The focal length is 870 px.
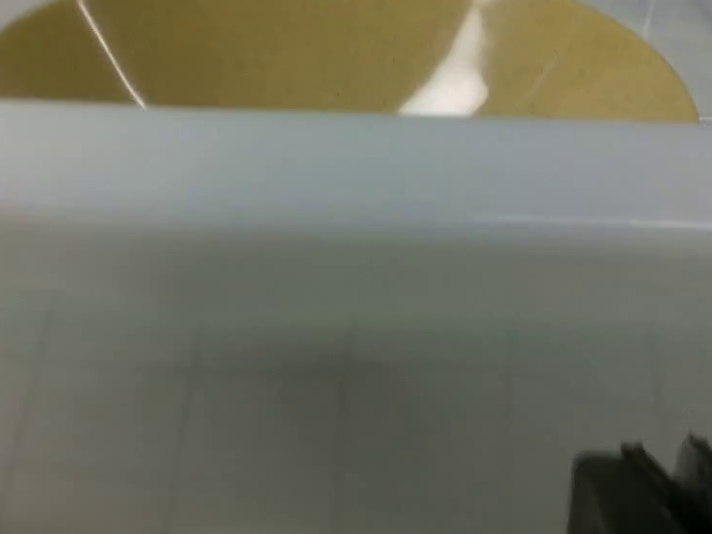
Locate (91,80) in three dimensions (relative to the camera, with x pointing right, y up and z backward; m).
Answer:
(-0.095, 0.067, -0.314)

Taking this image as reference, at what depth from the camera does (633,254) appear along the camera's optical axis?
12.3 centimetres

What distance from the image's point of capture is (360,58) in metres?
0.357

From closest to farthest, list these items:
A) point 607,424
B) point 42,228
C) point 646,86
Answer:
point 42,228 → point 607,424 → point 646,86

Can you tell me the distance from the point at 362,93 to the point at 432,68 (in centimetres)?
2.9

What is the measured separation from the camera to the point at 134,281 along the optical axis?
0.442 ft

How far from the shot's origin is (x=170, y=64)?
33.7 centimetres

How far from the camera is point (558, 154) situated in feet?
0.437

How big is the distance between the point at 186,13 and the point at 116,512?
0.665ft

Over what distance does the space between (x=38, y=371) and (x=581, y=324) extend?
0.326 ft

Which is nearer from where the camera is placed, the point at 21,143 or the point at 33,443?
the point at 21,143

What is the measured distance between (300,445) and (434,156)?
0.078 m

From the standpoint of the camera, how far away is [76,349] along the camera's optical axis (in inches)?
6.12

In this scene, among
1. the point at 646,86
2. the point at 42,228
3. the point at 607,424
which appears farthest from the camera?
the point at 646,86

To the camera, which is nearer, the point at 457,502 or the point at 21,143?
the point at 21,143

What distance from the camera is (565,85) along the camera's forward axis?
321mm

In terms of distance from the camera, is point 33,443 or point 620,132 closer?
point 620,132

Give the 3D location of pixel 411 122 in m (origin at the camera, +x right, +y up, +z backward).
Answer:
(0.009, 0.023, -0.139)

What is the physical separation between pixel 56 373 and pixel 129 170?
0.175 ft

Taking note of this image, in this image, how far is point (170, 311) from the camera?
5.58 inches

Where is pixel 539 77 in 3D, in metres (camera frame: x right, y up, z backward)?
(0.068, 0.071, -0.330)

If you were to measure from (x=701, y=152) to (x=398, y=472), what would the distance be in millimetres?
96

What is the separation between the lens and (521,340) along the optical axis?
0.144 metres
